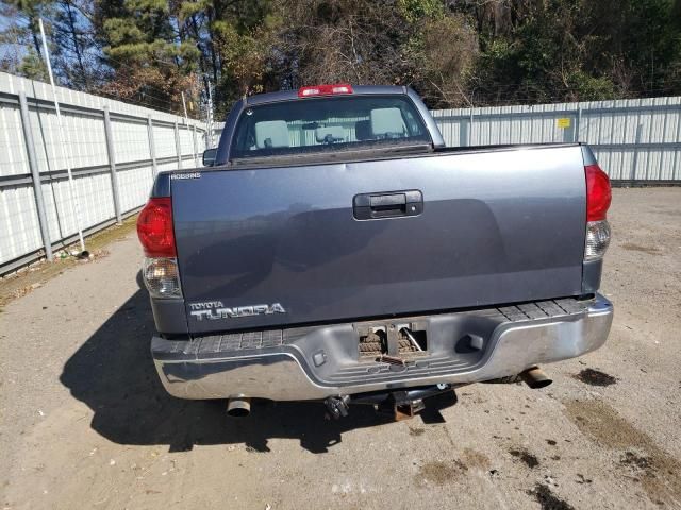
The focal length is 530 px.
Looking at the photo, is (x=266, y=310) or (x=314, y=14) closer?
(x=266, y=310)

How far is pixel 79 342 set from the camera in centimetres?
491

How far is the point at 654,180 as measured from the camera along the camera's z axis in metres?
14.5

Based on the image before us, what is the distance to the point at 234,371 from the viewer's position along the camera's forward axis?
7.95ft

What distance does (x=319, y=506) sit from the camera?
261 cm

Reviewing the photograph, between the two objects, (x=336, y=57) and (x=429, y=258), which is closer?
(x=429, y=258)

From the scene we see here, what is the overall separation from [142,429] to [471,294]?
2292 millimetres

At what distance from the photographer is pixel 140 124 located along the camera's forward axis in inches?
508

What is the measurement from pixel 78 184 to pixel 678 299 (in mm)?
9037

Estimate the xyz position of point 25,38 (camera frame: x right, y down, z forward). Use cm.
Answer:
(-1698, -1165, 2828)

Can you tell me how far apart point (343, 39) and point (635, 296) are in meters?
20.5

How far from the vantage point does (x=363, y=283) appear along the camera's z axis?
2564 millimetres

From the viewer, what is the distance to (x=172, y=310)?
99.0 inches

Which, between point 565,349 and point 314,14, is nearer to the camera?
point 565,349

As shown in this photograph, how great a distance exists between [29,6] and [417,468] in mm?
30506

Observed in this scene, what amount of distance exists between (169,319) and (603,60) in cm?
2342

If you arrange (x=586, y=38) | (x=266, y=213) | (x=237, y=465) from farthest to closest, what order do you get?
1. (x=586, y=38)
2. (x=237, y=465)
3. (x=266, y=213)

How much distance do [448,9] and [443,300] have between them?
82.1 feet

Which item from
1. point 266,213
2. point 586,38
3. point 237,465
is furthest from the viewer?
point 586,38

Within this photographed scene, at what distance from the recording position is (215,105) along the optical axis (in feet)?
100

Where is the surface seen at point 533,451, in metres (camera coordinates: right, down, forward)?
(1.09, 1.10, 2.96)

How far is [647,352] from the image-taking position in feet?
13.7

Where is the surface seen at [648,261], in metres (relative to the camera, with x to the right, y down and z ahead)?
(4.02, 0.09, 6.86)
